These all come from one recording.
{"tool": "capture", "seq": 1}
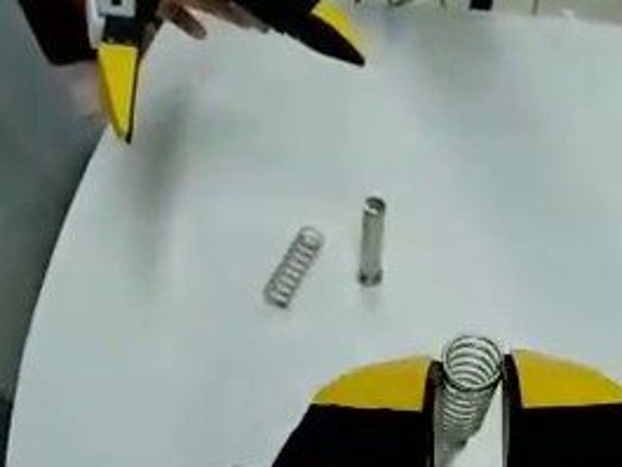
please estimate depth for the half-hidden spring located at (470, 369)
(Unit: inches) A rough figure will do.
Approx. 5 inches.

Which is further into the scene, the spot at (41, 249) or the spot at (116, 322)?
The spot at (41, 249).

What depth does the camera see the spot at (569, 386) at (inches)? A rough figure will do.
Approx. 3 inches.

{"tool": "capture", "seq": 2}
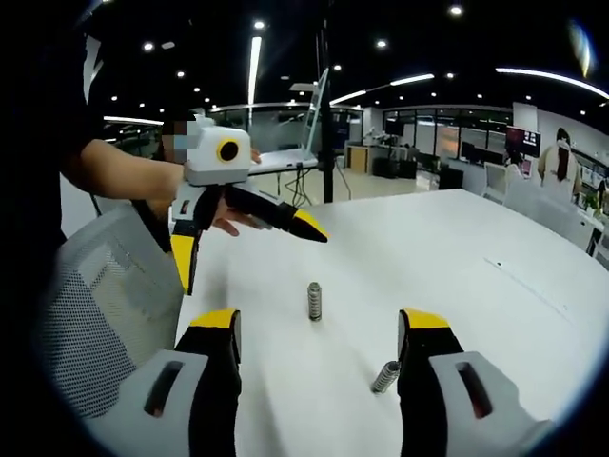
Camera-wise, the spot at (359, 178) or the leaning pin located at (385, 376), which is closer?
The leaning pin located at (385, 376).

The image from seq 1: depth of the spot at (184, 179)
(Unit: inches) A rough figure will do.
Approx. 14 inches.

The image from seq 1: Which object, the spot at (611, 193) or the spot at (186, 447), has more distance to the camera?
The spot at (611, 193).

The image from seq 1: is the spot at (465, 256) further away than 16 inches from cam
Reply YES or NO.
NO.

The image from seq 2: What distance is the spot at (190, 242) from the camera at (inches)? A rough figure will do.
Approx. 6 inches.

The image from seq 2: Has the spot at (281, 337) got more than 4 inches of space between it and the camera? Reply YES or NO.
YES.

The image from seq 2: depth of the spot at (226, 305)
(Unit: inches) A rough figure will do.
Approx. 10 inches.

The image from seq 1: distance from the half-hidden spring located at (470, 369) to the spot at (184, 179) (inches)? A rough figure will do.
Approx. 11 inches.

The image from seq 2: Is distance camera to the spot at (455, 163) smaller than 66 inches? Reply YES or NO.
NO.

